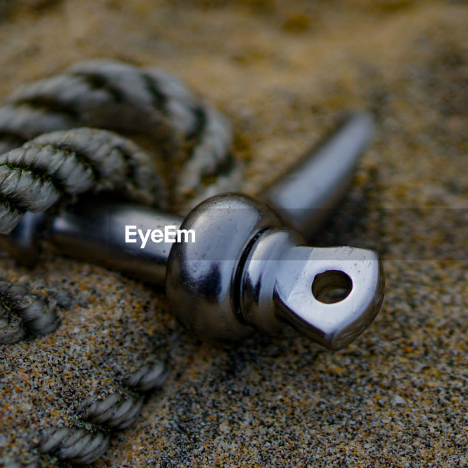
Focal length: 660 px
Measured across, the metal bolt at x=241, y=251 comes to 2.3 centimeters.
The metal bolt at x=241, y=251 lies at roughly 10.6 centimeters from the camera.
